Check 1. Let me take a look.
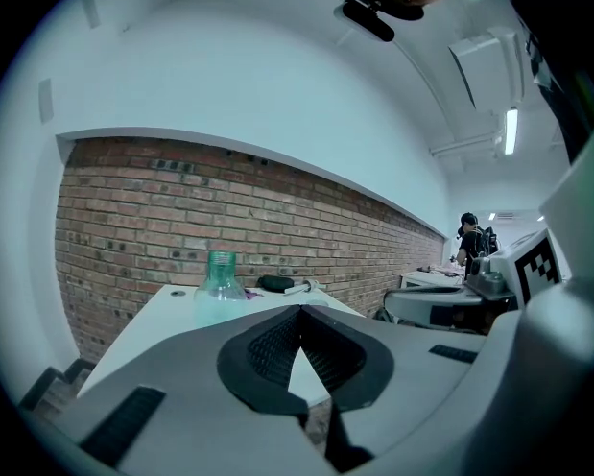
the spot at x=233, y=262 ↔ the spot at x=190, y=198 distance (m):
0.502
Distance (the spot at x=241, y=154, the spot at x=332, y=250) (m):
0.804
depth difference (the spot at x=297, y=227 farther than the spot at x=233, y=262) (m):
0.520
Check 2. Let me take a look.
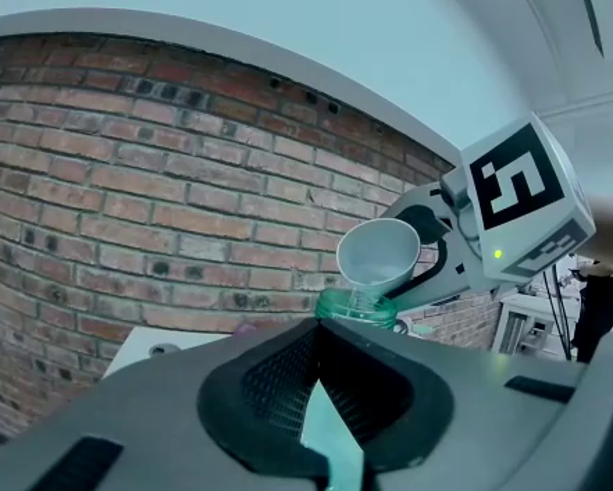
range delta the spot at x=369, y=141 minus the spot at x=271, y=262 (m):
0.084
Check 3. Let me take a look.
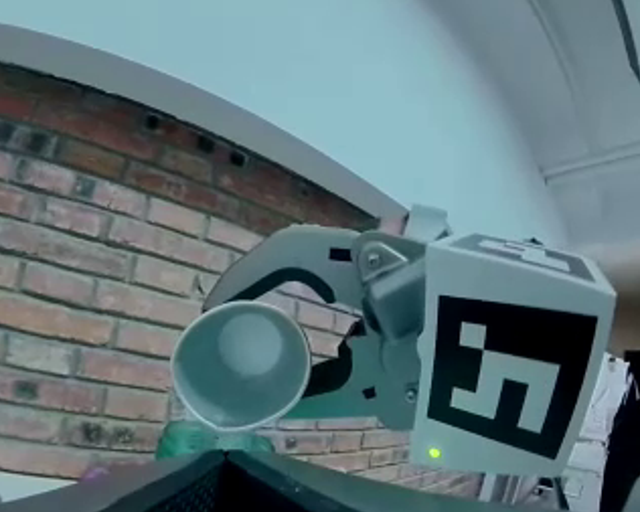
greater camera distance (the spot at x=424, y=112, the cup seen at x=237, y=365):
spot at x=424, y=112
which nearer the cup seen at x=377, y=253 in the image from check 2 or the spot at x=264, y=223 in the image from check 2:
cup seen at x=377, y=253 in the image from check 2
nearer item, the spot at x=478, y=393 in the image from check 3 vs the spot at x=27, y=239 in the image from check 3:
spot at x=478, y=393 in the image from check 3
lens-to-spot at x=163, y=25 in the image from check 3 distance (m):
0.426
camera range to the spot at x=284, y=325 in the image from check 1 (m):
0.083
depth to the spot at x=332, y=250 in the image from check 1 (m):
0.966
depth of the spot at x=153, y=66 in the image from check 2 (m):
0.352
